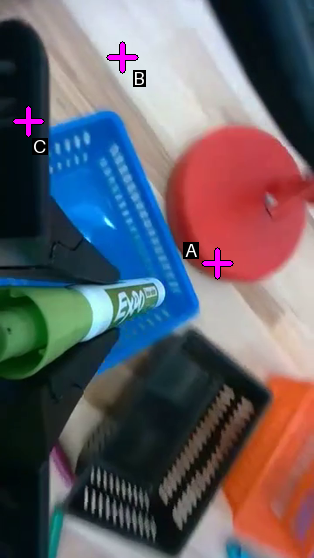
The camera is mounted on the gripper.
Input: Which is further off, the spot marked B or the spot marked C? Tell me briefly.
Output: Looks like the spot marked B.
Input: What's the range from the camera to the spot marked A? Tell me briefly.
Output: I'd say 0.250 m.
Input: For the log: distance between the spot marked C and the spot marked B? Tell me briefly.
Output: Looks like 0.258 m.
